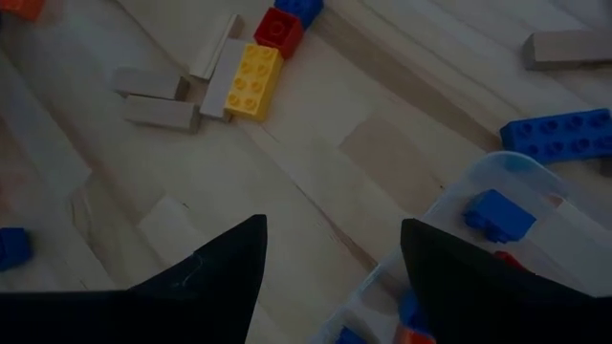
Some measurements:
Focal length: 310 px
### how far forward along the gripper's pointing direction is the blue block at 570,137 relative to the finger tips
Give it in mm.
approximately 115 mm

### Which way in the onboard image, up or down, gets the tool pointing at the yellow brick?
up

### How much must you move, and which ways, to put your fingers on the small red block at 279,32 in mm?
left 36 mm, up 76 mm, forward 202 mm

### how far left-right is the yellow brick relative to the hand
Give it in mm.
left 62 mm

